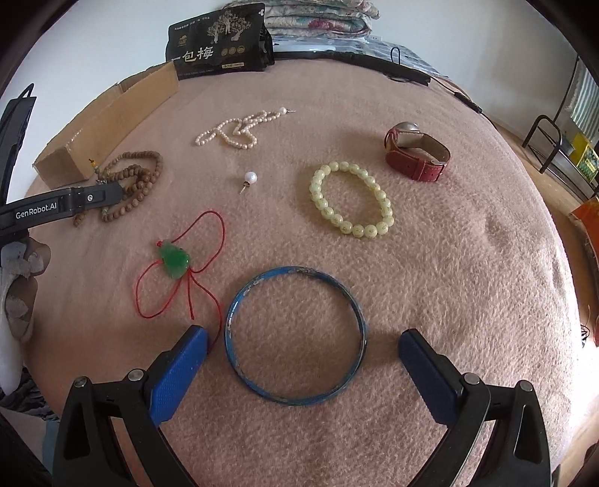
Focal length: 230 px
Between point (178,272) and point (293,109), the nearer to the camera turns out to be point (178,272).
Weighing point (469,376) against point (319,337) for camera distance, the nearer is point (469,376).
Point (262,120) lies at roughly 19.4 cm from the camera.
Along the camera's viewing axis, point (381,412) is 8.8 cm out.
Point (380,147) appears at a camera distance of 17.8 cm.
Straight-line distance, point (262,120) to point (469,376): 24.6 cm.
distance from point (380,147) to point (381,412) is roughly 19.7 cm
